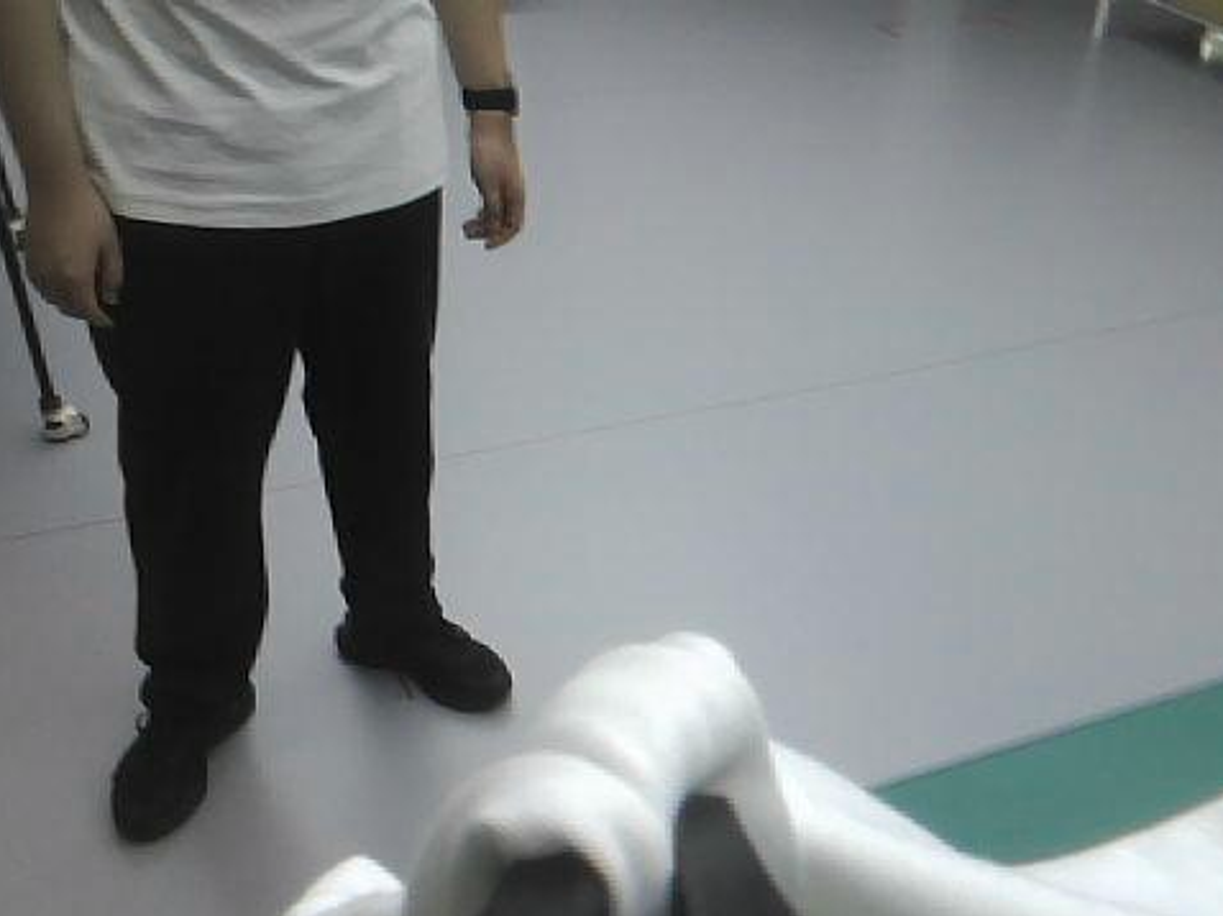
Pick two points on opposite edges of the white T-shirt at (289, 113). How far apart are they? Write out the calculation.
True size ≈ 35.0 cm
Edges: (78, 113), (441, 113)
Apparent size = 441 - 78 = 363 px
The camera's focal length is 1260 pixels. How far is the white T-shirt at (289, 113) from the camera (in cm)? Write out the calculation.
Distance = focal length * true size / apparent size = 1260 * 35.0 / 363 = 121.5 cm
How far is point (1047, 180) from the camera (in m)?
3.585
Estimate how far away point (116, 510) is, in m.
2.230
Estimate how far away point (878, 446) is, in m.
2.409
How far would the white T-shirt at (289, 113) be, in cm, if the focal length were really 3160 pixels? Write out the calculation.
Distance = focal length * true size / apparent size = 3160 * 35.0 / 363 = 304.7 cm
